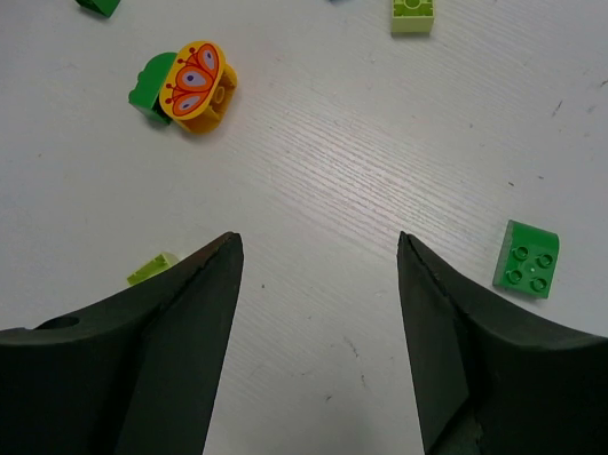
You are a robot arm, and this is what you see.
To shift a zoomed-in viewing window from the square lime brick at 412,5 over to the green lego at 529,250, would the window move right or left?
Answer: right
If this photo were mirrored top-to-bottom, would the green lego at 529,250 appear on the right or left of the square lime brick at 412,5?
Answer: right
